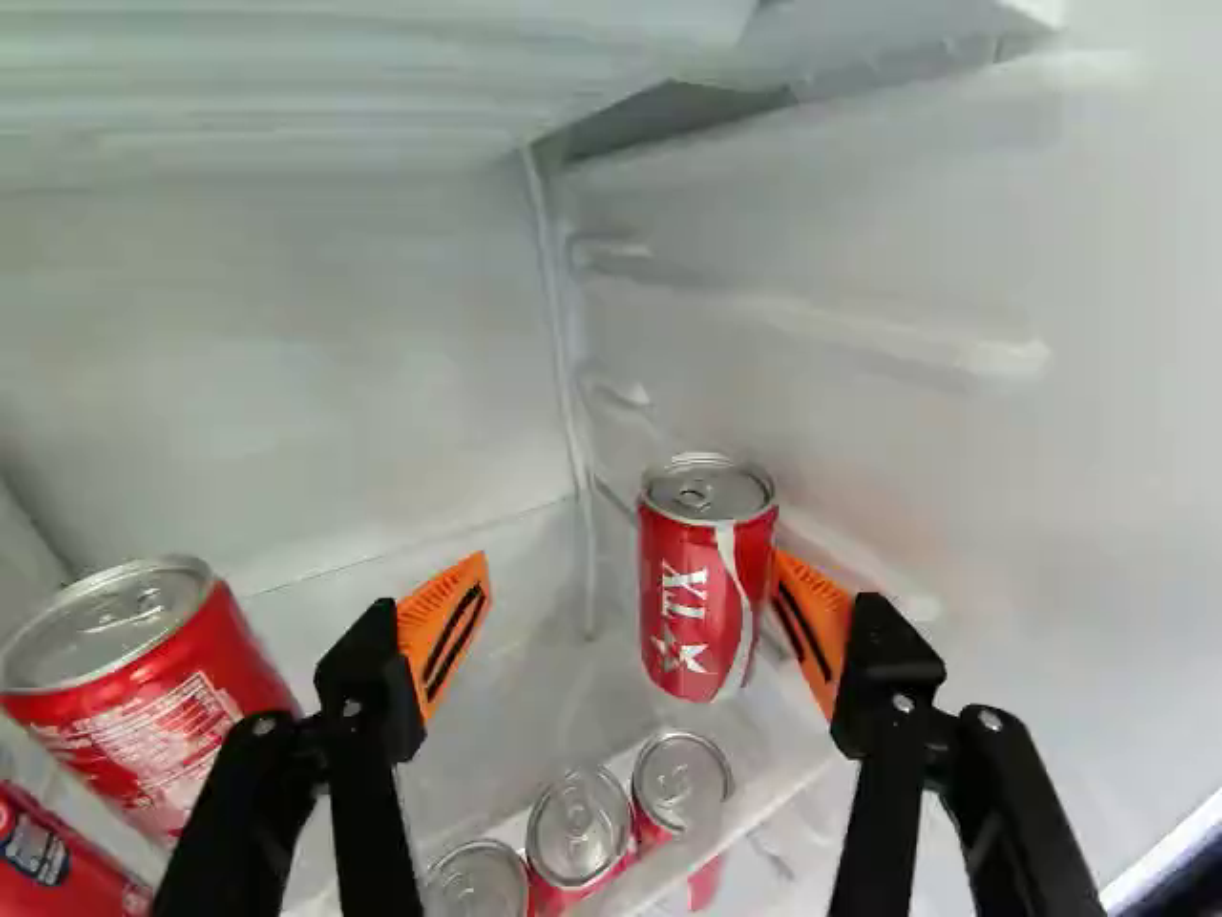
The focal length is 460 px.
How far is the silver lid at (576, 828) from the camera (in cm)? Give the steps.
True size ≈ 5.0 cm
Endpoints: (527, 828), (629, 828)
Size in the image = 629 − 527 = 102 px
Depth = focal length × true size / size in the image = 460 × 5.0 / 102 = 22.5 cm
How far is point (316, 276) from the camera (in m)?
0.259
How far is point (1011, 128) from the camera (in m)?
0.103
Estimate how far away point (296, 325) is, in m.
0.262
